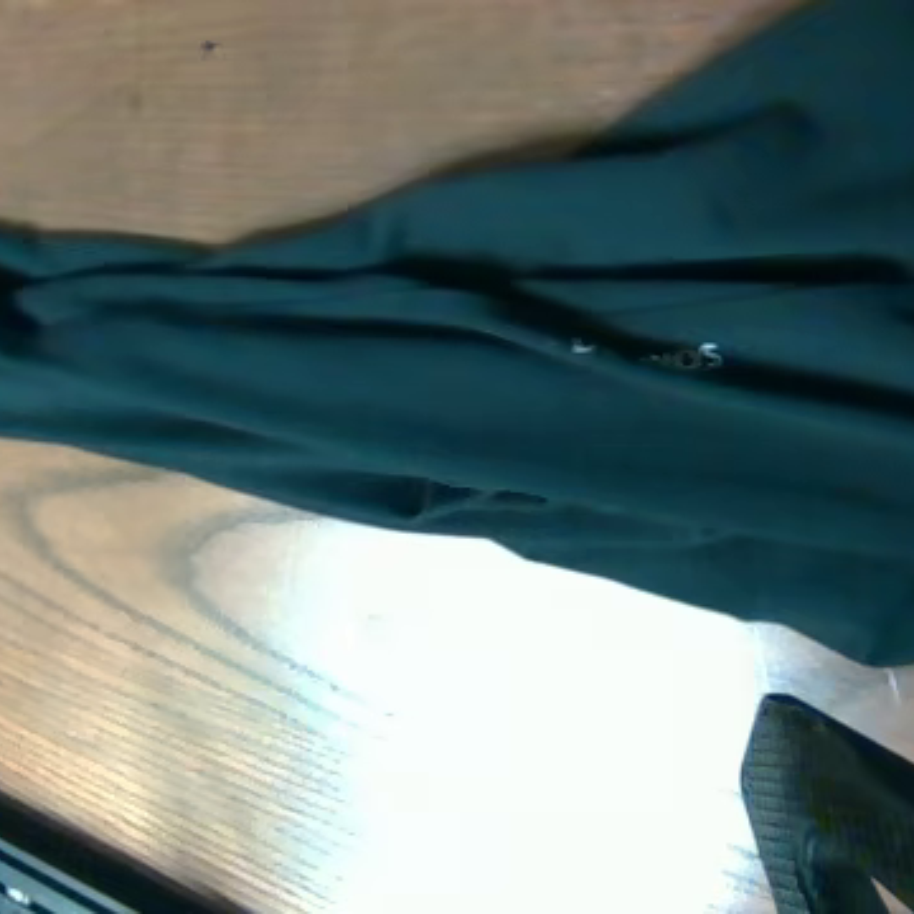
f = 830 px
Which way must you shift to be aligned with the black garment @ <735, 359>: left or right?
Right
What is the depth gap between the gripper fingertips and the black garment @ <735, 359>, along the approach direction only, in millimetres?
143 mm
